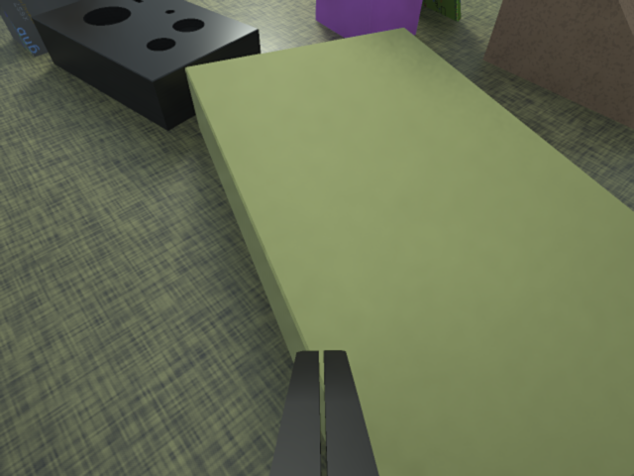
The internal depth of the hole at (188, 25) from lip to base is 0.6 centimeters.
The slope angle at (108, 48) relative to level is 0°.
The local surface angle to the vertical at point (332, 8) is 0°.
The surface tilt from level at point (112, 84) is 90°.
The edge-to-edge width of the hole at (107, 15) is 3.1 centimeters.
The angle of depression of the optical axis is 50°.
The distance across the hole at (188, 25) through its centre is 2.1 centimeters.
